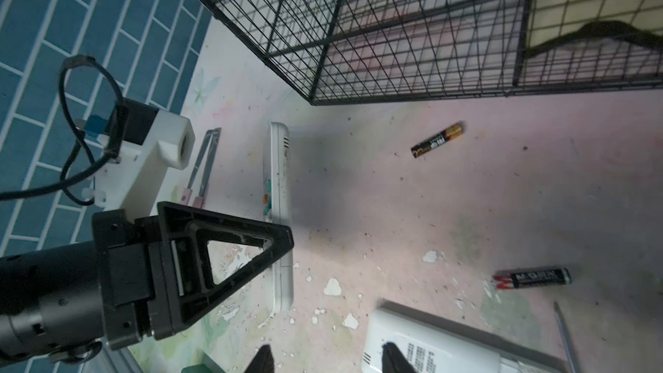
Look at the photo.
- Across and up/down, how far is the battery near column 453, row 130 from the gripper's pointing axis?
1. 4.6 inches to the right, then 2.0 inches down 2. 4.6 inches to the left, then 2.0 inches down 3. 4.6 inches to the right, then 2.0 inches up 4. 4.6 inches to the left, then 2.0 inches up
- 3. 4.6 inches to the right, then 2.0 inches up
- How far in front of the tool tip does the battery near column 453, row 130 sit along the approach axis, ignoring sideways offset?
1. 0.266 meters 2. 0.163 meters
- 2. 0.163 meters
